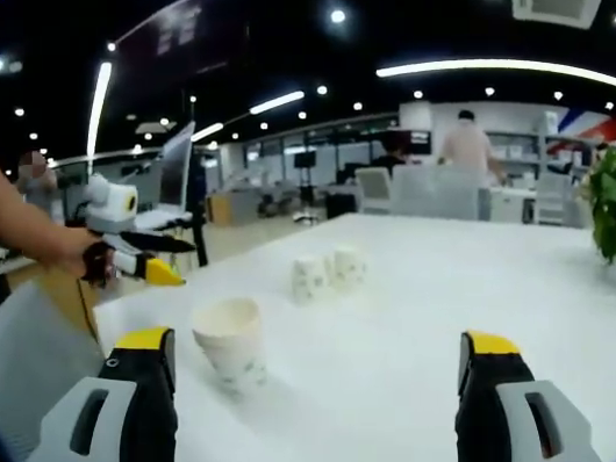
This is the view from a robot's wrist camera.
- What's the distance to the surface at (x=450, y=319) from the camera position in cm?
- 31.7cm.
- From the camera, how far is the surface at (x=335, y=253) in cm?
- 45.1cm.
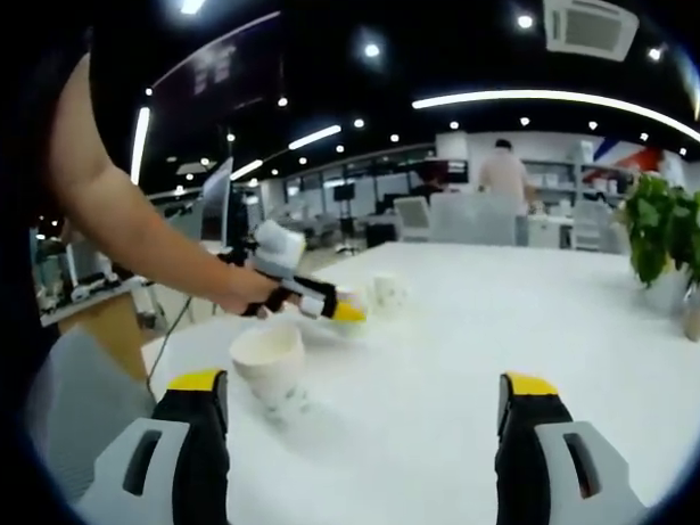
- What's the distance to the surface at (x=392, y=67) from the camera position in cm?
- 243.5cm.
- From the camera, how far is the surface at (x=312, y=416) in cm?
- 23.0cm.
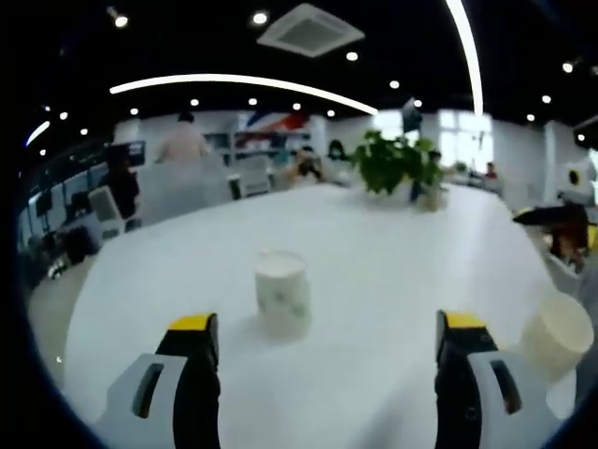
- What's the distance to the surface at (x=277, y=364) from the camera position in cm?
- 16.5cm.
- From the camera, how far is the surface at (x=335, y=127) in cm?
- 616.4cm.
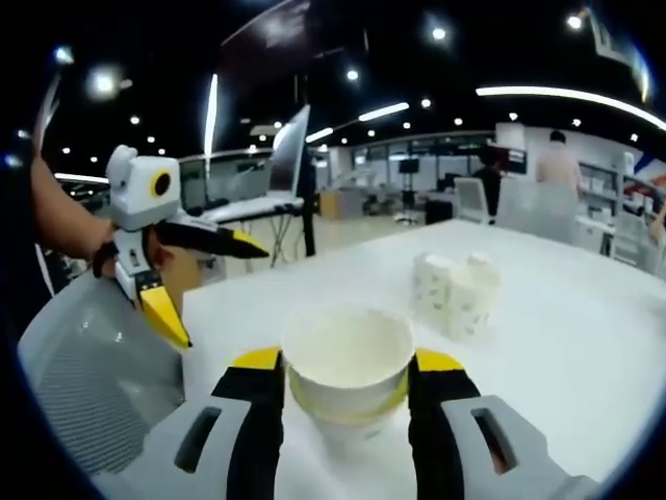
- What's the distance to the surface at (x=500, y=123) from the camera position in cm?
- 337.3cm.
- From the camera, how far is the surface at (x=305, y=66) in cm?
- 41.3cm.
